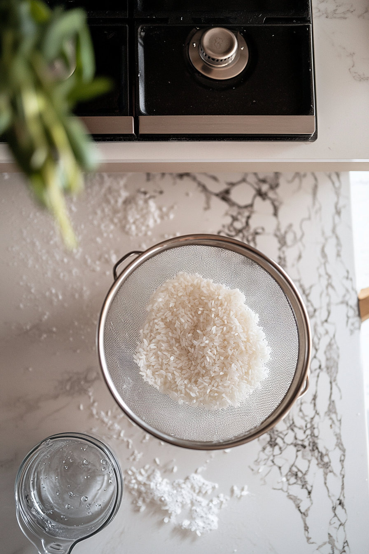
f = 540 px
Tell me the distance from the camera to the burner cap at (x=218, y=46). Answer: Roughly 52.1 cm from the viewpoint.
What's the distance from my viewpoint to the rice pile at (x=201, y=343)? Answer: It's roughly 52.0 cm from the lens.
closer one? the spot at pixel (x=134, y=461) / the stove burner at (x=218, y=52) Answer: The stove burner at (x=218, y=52) sits closer.
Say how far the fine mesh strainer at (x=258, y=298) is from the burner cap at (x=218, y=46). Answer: Close to 25.4 cm.
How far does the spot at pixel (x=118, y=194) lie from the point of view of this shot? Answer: Estimated at 63.4 cm.
